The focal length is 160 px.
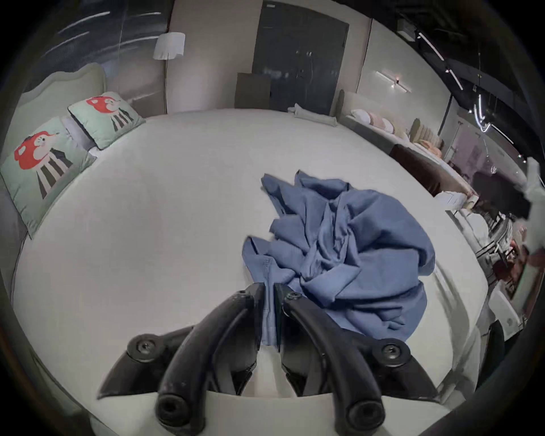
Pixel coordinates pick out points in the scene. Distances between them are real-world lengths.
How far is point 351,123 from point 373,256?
2745mm

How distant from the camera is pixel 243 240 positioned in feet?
0.691

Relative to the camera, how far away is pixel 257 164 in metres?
0.368

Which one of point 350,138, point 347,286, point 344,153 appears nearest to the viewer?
point 347,286

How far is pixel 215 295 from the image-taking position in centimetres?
15.5

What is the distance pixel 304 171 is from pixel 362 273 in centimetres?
28.0

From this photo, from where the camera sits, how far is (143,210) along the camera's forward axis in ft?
0.734

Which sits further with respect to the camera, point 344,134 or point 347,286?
point 344,134

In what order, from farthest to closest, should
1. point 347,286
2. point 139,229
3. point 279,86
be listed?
point 279,86, point 139,229, point 347,286

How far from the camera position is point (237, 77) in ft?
4.180

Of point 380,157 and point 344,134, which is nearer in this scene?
point 380,157

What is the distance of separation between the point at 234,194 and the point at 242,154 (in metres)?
0.171

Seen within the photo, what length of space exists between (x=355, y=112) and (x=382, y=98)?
41.29 inches

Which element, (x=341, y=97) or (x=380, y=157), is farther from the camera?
(x=341, y=97)

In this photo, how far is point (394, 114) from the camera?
2269 mm

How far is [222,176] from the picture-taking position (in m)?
0.314

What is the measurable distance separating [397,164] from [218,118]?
0.946 meters

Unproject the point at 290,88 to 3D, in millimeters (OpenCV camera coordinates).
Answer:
(289, -2110, 2065)

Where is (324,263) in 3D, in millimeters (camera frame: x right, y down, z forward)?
(57, 51, 171)

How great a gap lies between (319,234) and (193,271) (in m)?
0.161

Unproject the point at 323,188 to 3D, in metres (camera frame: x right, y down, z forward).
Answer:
(0.092, -0.054, 0.284)

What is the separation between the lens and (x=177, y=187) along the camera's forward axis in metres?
0.274

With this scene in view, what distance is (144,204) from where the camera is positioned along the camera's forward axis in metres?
0.233
